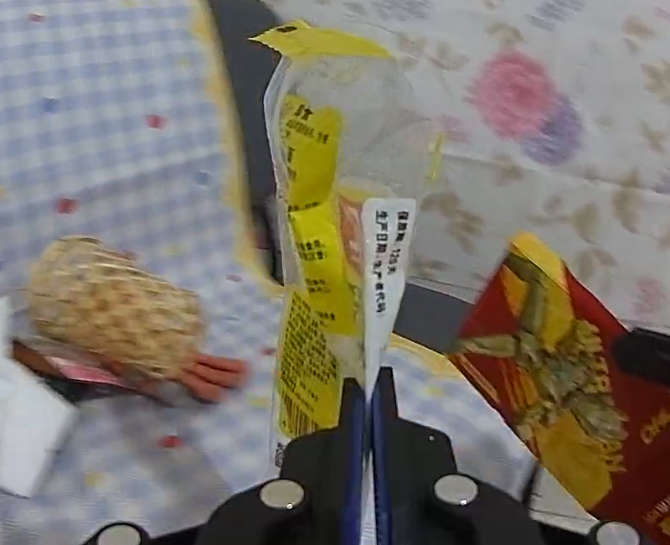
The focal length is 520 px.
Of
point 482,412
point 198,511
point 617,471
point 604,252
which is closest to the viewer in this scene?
point 617,471

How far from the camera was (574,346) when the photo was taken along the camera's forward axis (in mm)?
219

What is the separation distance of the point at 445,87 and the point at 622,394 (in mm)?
523

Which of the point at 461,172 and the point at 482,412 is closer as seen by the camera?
the point at 482,412

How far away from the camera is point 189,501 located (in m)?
0.29

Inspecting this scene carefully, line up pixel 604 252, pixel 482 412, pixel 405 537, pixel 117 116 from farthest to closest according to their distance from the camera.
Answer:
1. pixel 604 252
2. pixel 117 116
3. pixel 482 412
4. pixel 405 537

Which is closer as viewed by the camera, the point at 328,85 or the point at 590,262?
the point at 328,85

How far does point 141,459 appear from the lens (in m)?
0.32

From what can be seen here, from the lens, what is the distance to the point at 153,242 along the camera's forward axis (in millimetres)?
530

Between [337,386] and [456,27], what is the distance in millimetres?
601

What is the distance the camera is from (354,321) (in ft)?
0.39

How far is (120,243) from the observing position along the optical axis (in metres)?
0.50

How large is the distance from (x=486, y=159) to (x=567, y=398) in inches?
18.79

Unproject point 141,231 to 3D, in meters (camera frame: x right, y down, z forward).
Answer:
(-0.204, -0.042, 0.515)

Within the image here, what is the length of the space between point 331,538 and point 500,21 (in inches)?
25.49

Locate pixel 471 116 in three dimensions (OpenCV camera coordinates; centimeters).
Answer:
(17.5, -20.2, 63.2)

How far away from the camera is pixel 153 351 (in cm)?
34.3

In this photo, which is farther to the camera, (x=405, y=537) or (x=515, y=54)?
(x=515, y=54)

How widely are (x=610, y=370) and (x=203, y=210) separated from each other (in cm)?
46.3

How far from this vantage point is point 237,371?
0.42 metres

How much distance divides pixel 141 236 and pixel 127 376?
19.6 cm

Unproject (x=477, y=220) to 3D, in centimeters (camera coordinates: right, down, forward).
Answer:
(19.3, -7.1, 67.9)

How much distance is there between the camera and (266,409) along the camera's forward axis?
1.270 feet
